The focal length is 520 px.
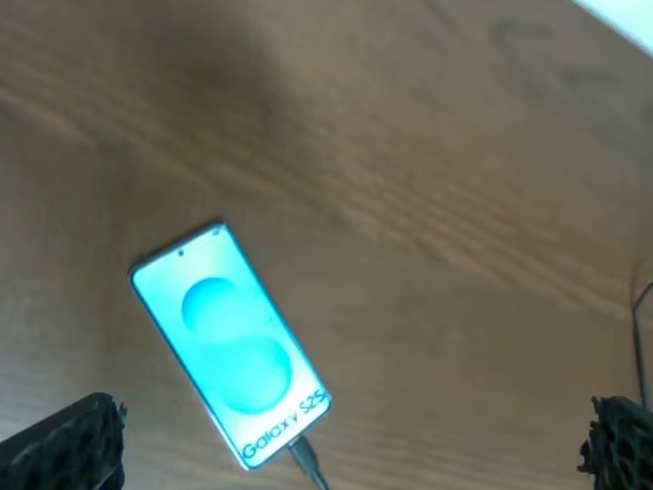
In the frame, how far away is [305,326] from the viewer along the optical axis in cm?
36.3

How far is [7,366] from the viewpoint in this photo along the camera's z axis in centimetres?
28.6

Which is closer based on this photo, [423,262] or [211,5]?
[211,5]

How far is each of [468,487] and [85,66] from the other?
0.404 m

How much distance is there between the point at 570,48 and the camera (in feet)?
1.795

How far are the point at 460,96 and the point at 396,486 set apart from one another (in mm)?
330

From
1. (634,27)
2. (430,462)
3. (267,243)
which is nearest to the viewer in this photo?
(267,243)

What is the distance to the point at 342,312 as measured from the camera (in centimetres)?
37.7

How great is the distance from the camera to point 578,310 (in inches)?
19.11

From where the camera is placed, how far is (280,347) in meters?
0.343

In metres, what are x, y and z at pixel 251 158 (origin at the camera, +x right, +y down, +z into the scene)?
(-0.052, -0.060, 0.366)

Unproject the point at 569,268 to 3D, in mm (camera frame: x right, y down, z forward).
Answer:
(235, 23, 490)

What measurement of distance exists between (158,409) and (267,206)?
14.7 cm

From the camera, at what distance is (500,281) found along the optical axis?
0.449 meters

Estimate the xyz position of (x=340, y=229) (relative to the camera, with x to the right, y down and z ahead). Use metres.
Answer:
(0.011, -0.012, 0.388)

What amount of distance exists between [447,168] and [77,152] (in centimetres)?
28.3

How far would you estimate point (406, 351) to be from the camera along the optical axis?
1.296 feet

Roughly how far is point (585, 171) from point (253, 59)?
1.178 ft

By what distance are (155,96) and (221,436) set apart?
22.2cm

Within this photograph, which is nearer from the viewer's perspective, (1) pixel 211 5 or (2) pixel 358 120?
(1) pixel 211 5

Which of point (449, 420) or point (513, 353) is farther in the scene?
point (513, 353)

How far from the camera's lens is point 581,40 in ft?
1.833

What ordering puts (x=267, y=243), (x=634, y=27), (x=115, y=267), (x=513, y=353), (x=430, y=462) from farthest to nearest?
(x=634, y=27) > (x=513, y=353) > (x=430, y=462) > (x=267, y=243) > (x=115, y=267)
